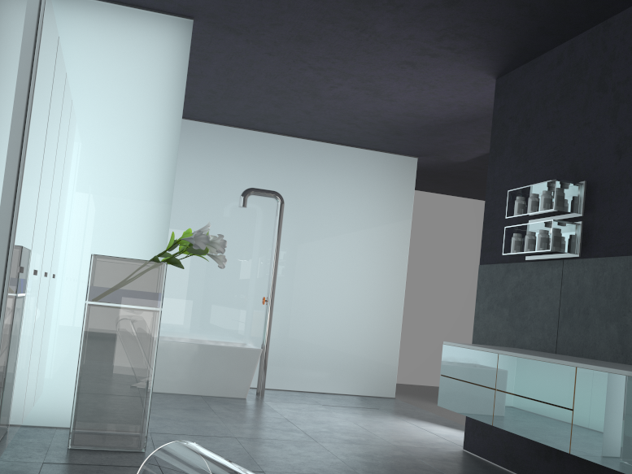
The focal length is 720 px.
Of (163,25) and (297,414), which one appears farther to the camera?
(297,414)

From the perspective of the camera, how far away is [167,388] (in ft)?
29.5

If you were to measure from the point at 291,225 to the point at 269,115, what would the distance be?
70.4 inches

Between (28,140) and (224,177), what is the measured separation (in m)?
7.35

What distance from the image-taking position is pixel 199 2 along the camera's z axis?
20.7ft

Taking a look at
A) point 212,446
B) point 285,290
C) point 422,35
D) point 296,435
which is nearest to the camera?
point 212,446

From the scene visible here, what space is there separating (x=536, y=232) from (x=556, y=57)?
61.8 inches

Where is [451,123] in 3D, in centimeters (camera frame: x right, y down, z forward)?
(174, -145, 934)

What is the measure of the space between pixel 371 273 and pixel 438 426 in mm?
3087

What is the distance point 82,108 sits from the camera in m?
6.37

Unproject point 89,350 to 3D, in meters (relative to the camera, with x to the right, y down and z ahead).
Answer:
(-1.74, 0.87, 5.49)

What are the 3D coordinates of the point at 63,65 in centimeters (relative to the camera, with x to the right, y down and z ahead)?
(-150, -102, 431)

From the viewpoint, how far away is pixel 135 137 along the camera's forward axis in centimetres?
648

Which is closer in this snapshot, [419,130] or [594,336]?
[594,336]

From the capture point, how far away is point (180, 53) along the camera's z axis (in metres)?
6.64

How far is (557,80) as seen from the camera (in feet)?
21.1

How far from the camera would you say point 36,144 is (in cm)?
349

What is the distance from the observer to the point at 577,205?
5808 mm

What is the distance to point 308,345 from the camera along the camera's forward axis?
1073cm

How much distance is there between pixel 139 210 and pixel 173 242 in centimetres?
84

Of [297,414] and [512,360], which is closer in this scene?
[512,360]

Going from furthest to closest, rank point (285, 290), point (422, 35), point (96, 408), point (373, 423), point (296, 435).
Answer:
point (285, 290) > point (373, 423) > point (296, 435) > point (422, 35) > point (96, 408)

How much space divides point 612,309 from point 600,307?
0.45ft
